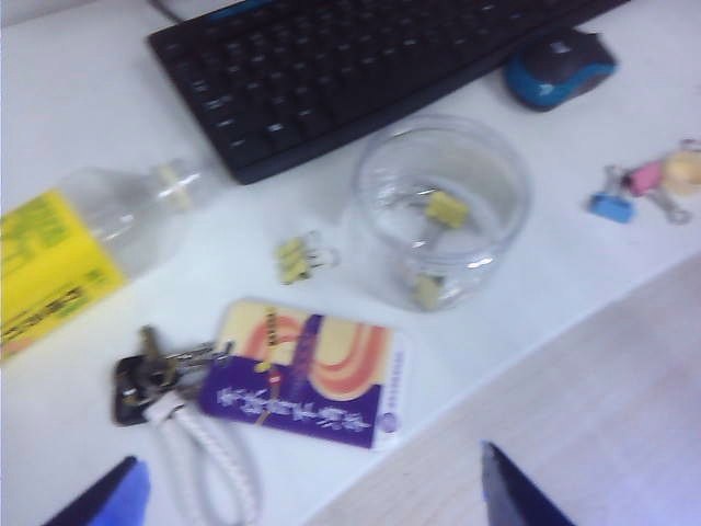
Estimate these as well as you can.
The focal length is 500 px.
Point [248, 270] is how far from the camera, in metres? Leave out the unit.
0.315
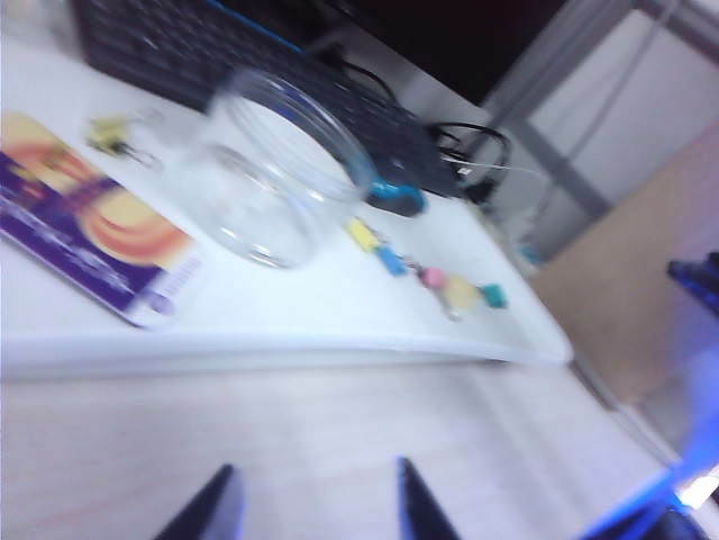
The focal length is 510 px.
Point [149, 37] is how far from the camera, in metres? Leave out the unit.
0.340
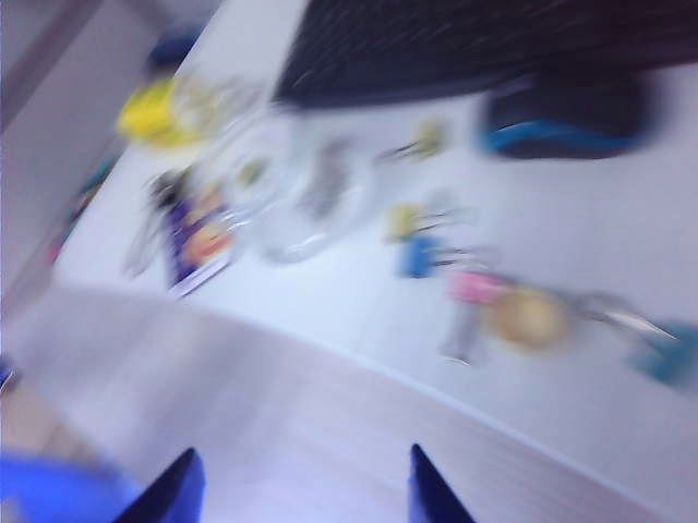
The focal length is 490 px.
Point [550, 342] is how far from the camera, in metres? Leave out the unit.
0.234
